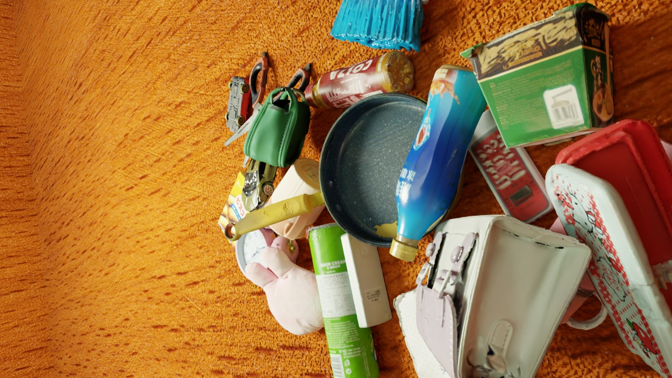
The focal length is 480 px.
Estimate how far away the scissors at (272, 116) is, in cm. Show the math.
Opposite edges: (309, 63), (271, 165)
True size across the line of sight ~ 18.9 cm
Apparent size = sqrt((309 - 271)**2 + (165 - 63)**2) = 109 px
Distance = focal length * true size / apparent size = 480 * 18.9 / 109 = 83.2 cm
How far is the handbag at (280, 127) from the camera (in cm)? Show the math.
Opposite edges: (292, 89), (267, 163)
True size across the line of sight ~ 11.9 cm
Apparent size = sqrt((292 - 267)**2 + (163 - 89)**2) = 78 px
Distance = focal length * true size / apparent size = 480 * 11.9 / 78 = 73.2 cm
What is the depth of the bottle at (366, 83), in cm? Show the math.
Opposite edges: (304, 95), (413, 68)
True size across the line of sight ~ 16.0 cm
Apparent size = sqrt((413 - 304)**2 + (95 - 68)**2) = 112 px
Distance = focal length * true size / apparent size = 480 * 16.0 / 112 = 68.6 cm
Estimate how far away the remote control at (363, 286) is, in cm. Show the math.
Opposite edges: (347, 233), (366, 327)
True size across the line of sight ~ 13.7 cm
Apparent size = sqrt((366 - 347)**2 + (327 - 233)**2) = 96 px
Distance = focal length * true size / apparent size = 480 * 13.7 / 96 = 68.5 cm
